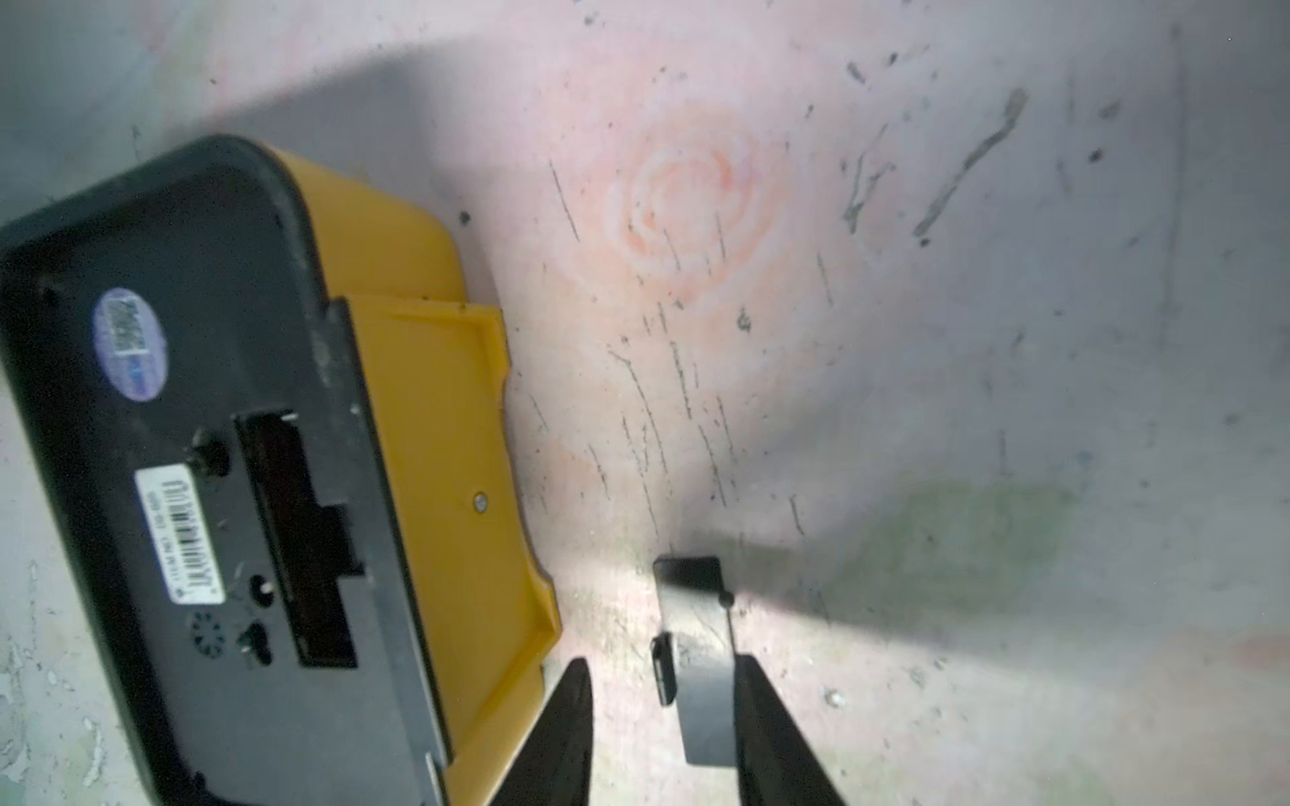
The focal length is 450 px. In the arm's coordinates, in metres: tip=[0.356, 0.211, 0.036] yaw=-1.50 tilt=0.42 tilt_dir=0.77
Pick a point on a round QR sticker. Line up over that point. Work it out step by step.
Round QR sticker: pixel (132, 356)
Spot straight below the gripper: (677, 614)
Offset right in the picture ≈ -0.118 m
Offset up in the picture ≈ 0.060 m
Picture right, in the arm's axes = (cos(yaw), sin(yaw)) = (cos(-1.50), sin(-1.50)) = (0.071, -0.997)
Picture up, in the arm's axes = (-sin(yaw), cos(yaw)) = (0.997, 0.071)
Move = offset right · picture right + offset up · picture up = -0.118 · (0.071, -0.997) + 0.060 · (0.997, 0.071) = (0.051, 0.122) m
Goal = tip + move = (0.356, 0.211) + (0.051, 0.122) = (0.407, 0.333) m
Length of the move = √(0.051² + 0.122²) = 0.132 m
Lined up before the move (within 0.02 m)? 0.132 ≥ 0.02, so no
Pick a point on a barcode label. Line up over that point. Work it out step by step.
Barcode label: pixel (168, 491)
Spot straight below the gripper: (677, 614)
Offset right in the picture ≈ -0.113 m
Offset up in the picture ≈ 0.032 m
Picture right, in the arm's axes = (cos(yaw), sin(yaw)) = (cos(-1.50), sin(-1.50)) = (0.071, -0.997)
Picture up, in the arm's axes = (-sin(yaw), cos(yaw)) = (0.997, 0.071)
Move = offset right · picture right + offset up · picture up = -0.113 · (0.071, -0.997) + 0.032 · (0.997, 0.071) = (0.024, 0.115) m
Goal = tip + move = (0.356, 0.211) + (0.024, 0.115) = (0.380, 0.326) m
Length of the move = √(0.024² + 0.115²) = 0.117 m
Lined up before the move (within 0.02 m)? 0.117 ≥ 0.02, so no
